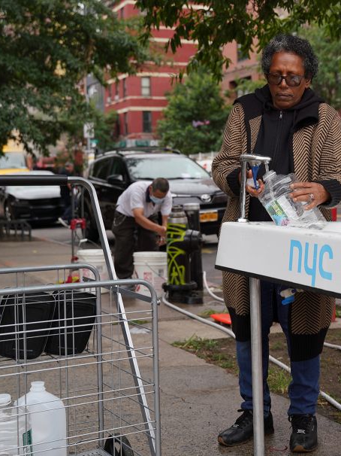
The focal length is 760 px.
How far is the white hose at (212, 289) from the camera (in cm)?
852.3
